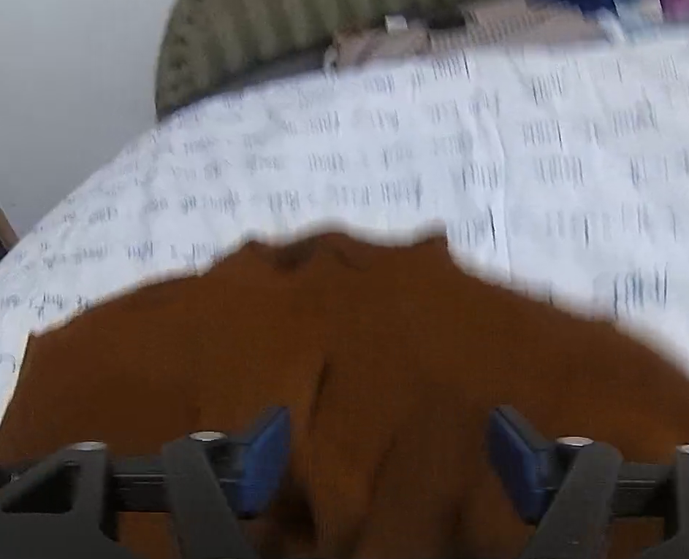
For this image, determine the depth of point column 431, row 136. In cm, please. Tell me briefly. The camera sees point column 431, row 136 at a depth of 47 cm.
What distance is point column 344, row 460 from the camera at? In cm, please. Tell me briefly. The camera sees point column 344, row 460 at a depth of 23 cm.
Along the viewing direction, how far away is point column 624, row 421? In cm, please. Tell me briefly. From where the picture was taken, point column 624, row 421 is about 19 cm away.
